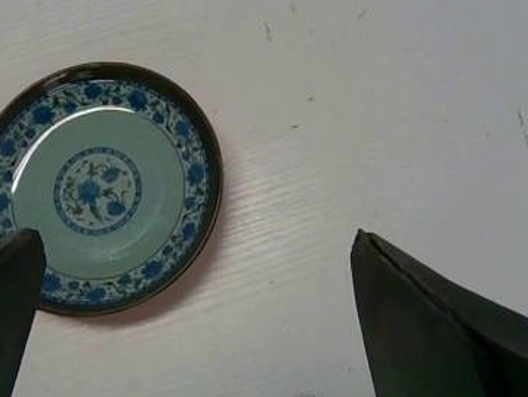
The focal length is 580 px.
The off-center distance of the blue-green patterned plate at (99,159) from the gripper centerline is 6.8 cm left.
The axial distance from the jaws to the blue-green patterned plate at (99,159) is 15.0 cm.
